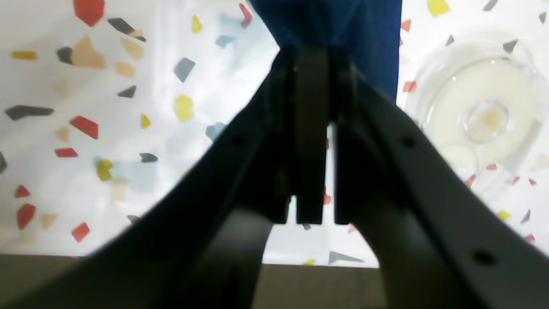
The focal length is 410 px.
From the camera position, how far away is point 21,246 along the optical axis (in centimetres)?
23.9

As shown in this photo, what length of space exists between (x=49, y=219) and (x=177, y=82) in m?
0.104

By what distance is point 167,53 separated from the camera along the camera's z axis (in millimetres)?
196

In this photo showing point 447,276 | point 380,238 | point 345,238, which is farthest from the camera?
point 345,238

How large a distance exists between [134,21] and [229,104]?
0.193ft

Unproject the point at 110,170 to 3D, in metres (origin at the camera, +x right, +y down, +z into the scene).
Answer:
(-0.085, 0.007, 0.226)

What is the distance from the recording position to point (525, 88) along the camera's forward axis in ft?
0.646

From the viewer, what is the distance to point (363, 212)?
9.5 cm

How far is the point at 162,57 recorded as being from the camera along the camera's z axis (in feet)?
0.646

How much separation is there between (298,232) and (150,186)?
3.47 inches

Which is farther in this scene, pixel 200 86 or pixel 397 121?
pixel 200 86

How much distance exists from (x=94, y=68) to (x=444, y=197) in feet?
0.590

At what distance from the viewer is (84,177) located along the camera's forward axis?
0.227 m

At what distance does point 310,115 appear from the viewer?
0.296 ft

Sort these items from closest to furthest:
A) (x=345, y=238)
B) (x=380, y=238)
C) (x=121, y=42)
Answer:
(x=380, y=238)
(x=121, y=42)
(x=345, y=238)

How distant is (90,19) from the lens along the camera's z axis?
0.186 metres

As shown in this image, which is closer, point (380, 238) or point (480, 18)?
point (380, 238)

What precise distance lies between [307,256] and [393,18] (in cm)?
15.0

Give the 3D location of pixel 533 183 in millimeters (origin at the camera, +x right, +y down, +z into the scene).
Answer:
(169, 19, 250)

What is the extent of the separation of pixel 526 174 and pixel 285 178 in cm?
21.6

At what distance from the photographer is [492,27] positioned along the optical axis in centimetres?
19.7

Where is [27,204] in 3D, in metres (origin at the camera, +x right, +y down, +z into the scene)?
(-0.127, 0.025, 0.231)

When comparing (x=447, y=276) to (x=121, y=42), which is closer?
(x=447, y=276)
